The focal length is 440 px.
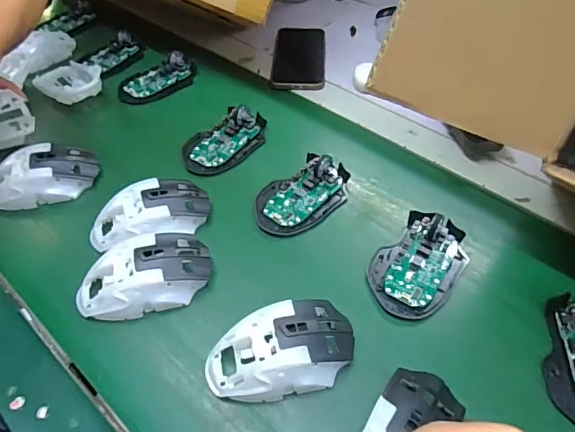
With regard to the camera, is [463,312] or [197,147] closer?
[463,312]

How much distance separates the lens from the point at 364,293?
1.310 feet

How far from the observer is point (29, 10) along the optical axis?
1.483 ft

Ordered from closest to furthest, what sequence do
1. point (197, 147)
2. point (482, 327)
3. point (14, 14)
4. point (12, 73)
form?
point (482, 327) < point (14, 14) < point (197, 147) < point (12, 73)

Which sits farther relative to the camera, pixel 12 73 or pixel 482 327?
pixel 12 73

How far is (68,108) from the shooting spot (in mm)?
586

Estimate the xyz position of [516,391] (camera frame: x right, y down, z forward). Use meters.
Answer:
(0.177, 0.135, 0.341)

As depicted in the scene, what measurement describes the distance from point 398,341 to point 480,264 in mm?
117

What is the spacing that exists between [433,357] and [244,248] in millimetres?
195

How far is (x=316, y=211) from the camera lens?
1.502ft

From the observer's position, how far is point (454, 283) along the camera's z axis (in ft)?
1.317

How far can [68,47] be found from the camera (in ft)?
2.208

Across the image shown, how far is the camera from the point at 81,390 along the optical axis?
0.357 metres

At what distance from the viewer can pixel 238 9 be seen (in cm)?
50.4

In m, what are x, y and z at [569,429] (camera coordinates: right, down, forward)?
(0.204, 0.154, 0.320)

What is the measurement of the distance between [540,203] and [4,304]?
53.0cm

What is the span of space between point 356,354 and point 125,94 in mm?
456

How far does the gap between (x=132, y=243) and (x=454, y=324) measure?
0.289 m

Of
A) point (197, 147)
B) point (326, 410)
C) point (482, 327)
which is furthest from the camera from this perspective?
point (197, 147)

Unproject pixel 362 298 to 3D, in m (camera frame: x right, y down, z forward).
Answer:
(0.068, 0.073, 0.397)

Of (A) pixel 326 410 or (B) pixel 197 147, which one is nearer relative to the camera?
(A) pixel 326 410

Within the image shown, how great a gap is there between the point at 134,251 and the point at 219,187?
12.2cm

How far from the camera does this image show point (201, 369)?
0.358 metres
